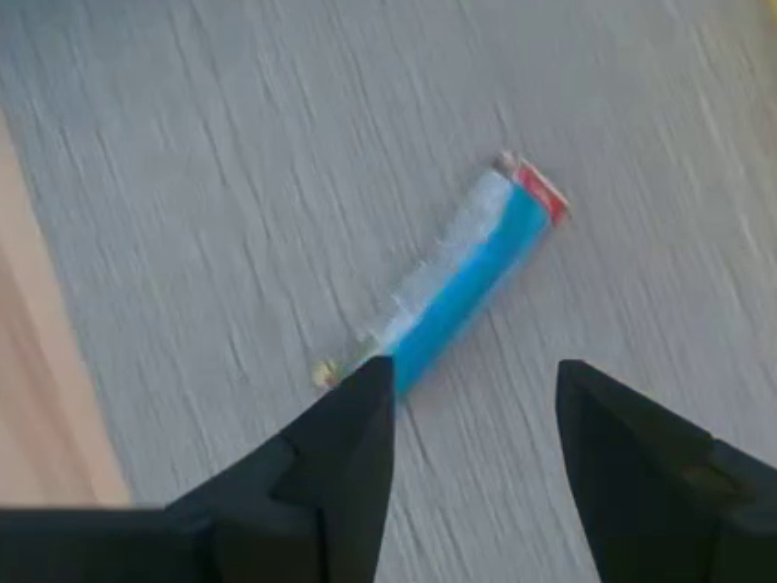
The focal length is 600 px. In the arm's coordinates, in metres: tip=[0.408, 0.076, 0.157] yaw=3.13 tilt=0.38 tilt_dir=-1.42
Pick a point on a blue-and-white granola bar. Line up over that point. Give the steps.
Blue-and-white granola bar: pixel (451, 281)
Spot straight below the gripper: (476, 331)
Gap right in the image: about -0.009 m
Gap up in the image: about 0.022 m
Image right, in the arm's axes = (cos(yaw), sin(yaw)) = (cos(3.13), sin(3.13)) = (-1.000, 0.012)
Image up, in the arm's axes = (-sin(yaw), cos(yaw)) = (-0.012, -1.000)
Move = gap right * image right + gap up * image up = -0.009 * (-1.000, 0.012) + 0.022 * (-0.012, -1.000) = (0.009, -0.022) m
Target = tip + move = (0.408, 0.076) + (0.009, -0.022) = (0.417, 0.054) m
Distance to move = sqrt(0.009^2 + (-0.022)^2) = 0.024 m
Already lined up (within 0.02 m)? 0.024 >= 0.02, so no
